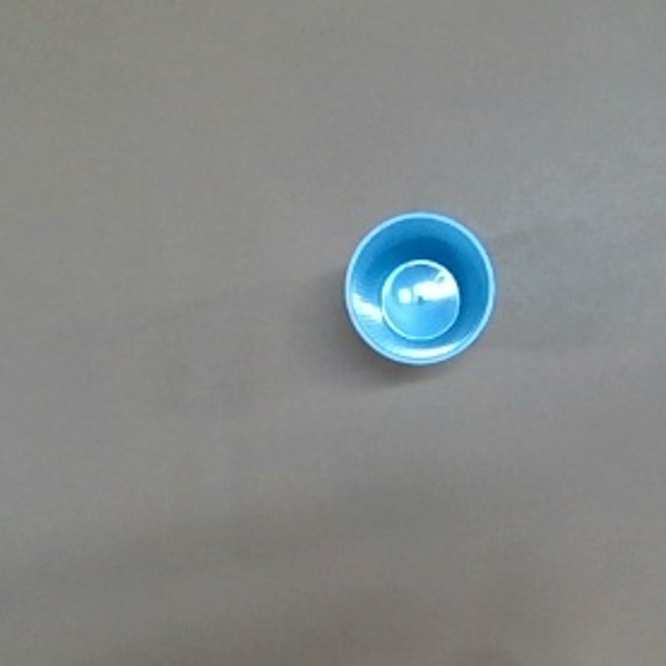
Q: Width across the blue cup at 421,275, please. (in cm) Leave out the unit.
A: 9
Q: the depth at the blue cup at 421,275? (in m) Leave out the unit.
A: 0.58
